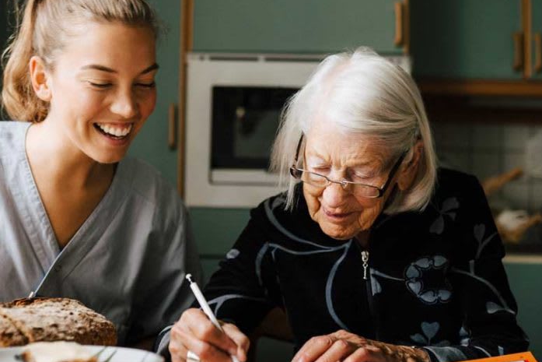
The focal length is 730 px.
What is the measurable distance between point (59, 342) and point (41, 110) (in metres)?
0.91

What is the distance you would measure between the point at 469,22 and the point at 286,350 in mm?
1473

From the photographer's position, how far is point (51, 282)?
145 centimetres

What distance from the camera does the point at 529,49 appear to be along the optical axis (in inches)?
117

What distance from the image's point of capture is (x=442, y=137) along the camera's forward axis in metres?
3.31

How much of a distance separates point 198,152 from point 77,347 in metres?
1.89

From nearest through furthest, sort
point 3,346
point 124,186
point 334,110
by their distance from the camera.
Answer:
point 3,346, point 334,110, point 124,186

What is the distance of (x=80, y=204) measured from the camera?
1520 millimetres

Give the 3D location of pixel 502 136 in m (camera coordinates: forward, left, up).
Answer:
(3.32, -1.03, 0.20)

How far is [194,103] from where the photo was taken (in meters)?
2.68

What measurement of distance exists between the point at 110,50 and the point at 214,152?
129cm

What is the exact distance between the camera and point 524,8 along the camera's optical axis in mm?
2983

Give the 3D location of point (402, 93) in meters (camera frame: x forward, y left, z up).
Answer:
(1.34, -0.24, 0.16)

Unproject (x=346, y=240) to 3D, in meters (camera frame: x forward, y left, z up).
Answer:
(1.41, -0.14, -0.11)

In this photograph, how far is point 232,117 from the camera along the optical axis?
2.69 meters

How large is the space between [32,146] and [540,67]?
84.9 inches

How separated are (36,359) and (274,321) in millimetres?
769

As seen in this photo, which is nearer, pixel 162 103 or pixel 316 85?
pixel 316 85

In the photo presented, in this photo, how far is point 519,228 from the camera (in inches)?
115

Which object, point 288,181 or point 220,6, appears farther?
point 220,6

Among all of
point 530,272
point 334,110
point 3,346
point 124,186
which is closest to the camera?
point 3,346

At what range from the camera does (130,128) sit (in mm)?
1462

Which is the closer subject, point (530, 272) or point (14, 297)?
point (14, 297)
